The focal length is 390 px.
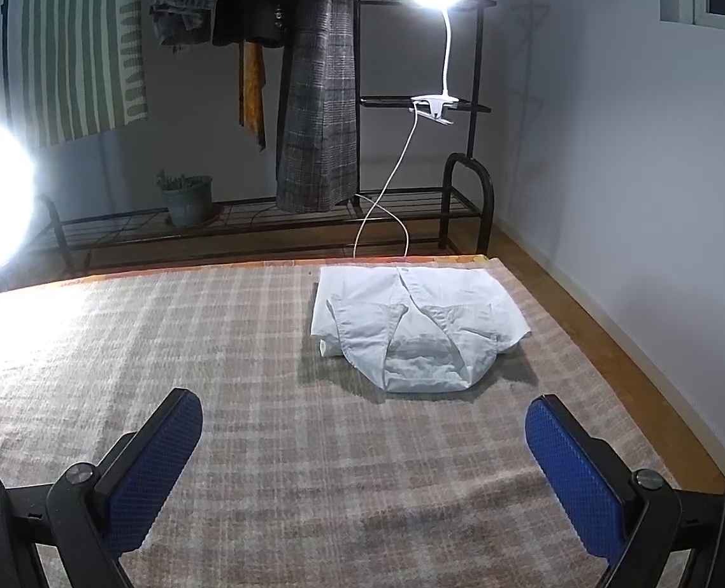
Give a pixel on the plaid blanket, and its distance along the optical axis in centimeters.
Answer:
(241, 345), 44.6 centimeters

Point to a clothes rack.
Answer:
[477,103]

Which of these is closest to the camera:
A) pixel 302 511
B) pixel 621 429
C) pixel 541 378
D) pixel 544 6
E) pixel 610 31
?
pixel 302 511

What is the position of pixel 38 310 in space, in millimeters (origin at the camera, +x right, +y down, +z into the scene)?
(-540, 34, 487)

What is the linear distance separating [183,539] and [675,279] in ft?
3.363

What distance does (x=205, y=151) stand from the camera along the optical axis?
4.181ft

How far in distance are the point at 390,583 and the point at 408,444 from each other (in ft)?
0.444

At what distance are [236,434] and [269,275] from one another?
0.307 m

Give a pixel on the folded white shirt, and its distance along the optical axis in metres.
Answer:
[416, 329], 0.458 metres

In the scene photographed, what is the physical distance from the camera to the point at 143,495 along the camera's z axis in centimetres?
6.8

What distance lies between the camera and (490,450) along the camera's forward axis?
327 millimetres

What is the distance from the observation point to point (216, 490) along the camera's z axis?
27.6cm

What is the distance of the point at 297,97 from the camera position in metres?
0.724

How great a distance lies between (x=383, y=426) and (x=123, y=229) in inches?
41.40

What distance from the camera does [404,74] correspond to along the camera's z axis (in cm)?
120.2

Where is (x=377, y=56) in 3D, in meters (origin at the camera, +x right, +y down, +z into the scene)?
(0.053, -0.808, 1.155)

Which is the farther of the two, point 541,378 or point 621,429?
point 541,378

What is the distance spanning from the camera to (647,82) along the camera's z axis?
67.3 cm

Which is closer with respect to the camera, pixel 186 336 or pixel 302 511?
pixel 302 511

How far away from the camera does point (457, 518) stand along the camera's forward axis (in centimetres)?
26.7
